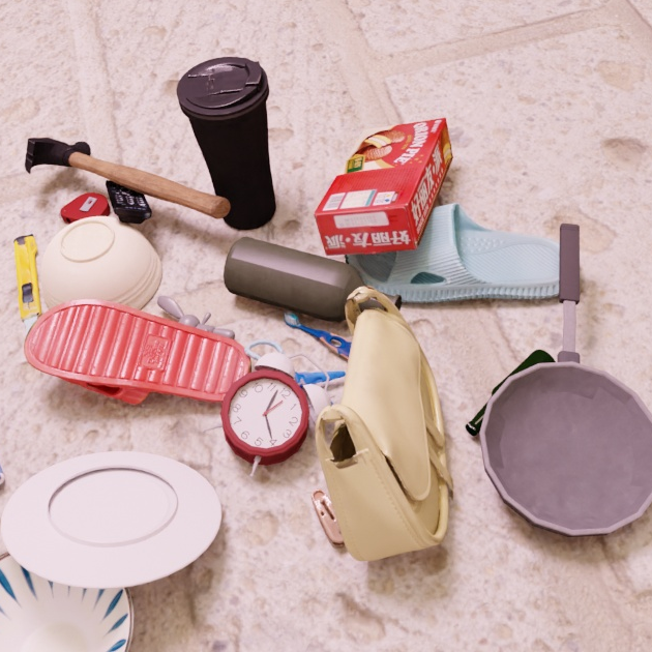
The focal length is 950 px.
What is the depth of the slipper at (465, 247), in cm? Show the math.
Edge pixels: (347, 257), (558, 249)
Physical size across the view ≈ 24.8 cm
Apparent size = √((558 − 347)² + (257 − 249)²) = 211 px
Depth = focal length × physical size ÷ apparent size = 950 × 24.8 ÷ 211 = 111.7 cm
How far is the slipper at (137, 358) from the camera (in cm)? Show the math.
Edge pixels: (32, 326), (232, 385)
Physical size across the view ≈ 23.3 cm
Apparent size = √((232 − 32)² + (385 − 326)²) = 209 px
Depth = focal length × physical size ÷ apparent size = 950 × 23.3 ÷ 209 = 105.9 cm
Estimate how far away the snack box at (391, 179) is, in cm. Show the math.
Edge pixels: (445, 118), (327, 255)
Physical size across the view ≈ 21.7 cm
Apparent size = √((445 − 327)² + (255 − 118)²) = 181 px
Depth = focal length × physical size ÷ apparent size = 950 × 21.7 ÷ 181 = 113.9 cm
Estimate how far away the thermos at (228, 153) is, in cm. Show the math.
Edge pixels: (208, 60), (271, 219)
Physical size across the view ≈ 20.9 cm
Apparent size = √((271 − 208)² + (219 − 60)²) = 171 px
Depth = focal length × physical size ÷ apparent size = 950 × 20.9 ÷ 171 = 116.1 cm
